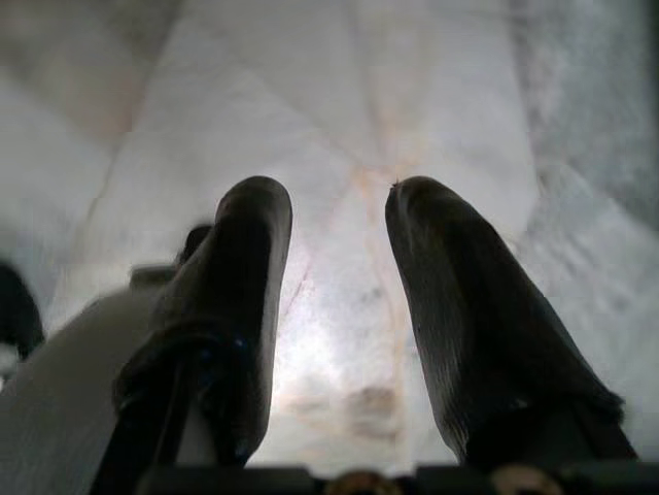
How far off is the point at column 163, row 14 from whoever took this picture? Measure in inches. From the look of it, the point at column 163, row 14 is 22.9 inches from the camera.
Work out how far the point at column 538, row 100 is from the point at column 163, row 14. Measure in inches. Going straight from the point at column 538, row 100 to the point at column 163, row 14 covers 24.3 inches.
Estimate depth: the point at column 306, row 248. Measure in inches. The point at column 306, row 248 is at a depth of 25.7 inches.
